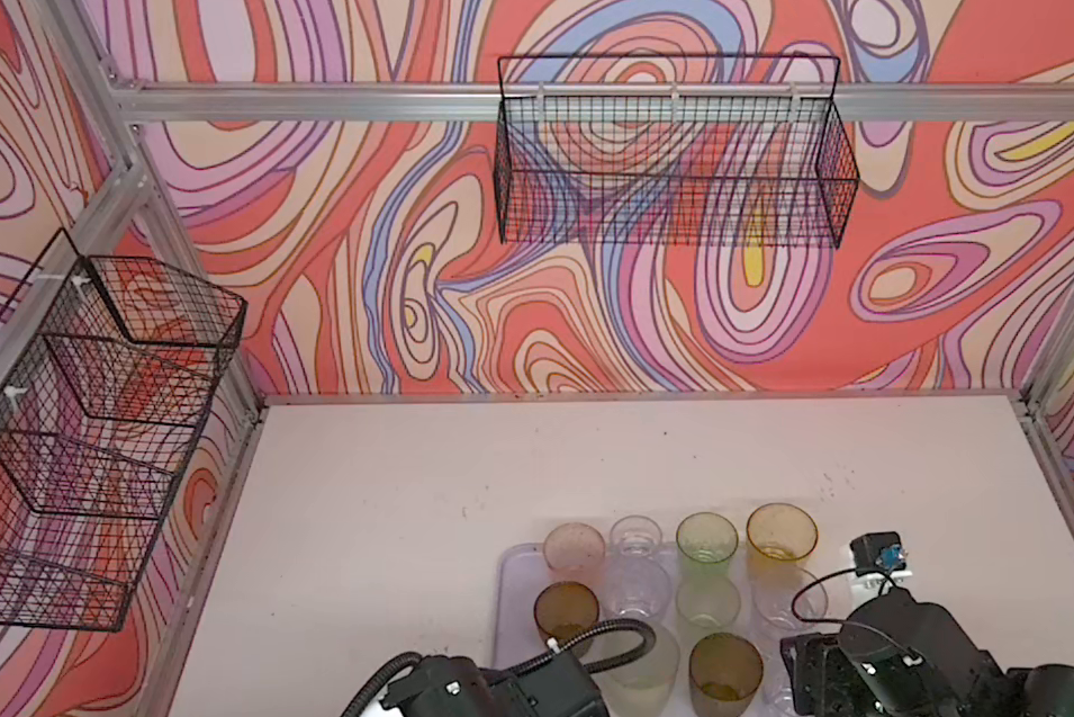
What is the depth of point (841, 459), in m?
1.164
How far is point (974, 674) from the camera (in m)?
0.514
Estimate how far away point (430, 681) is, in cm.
52.7
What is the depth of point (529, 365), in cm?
122.6
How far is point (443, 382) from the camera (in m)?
1.240
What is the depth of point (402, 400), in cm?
126.2
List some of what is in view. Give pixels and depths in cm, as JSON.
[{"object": "yellow plastic cup", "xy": [781, 539], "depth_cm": 102.4}, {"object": "small clear cup", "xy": [635, 540], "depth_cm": 104.6}, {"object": "bright green cup", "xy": [706, 540], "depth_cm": 103.1}, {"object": "peach cup", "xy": [576, 550], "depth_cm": 99.2}, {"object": "clear cup", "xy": [777, 583], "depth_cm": 99.2}]
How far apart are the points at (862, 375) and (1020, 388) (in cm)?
25.0
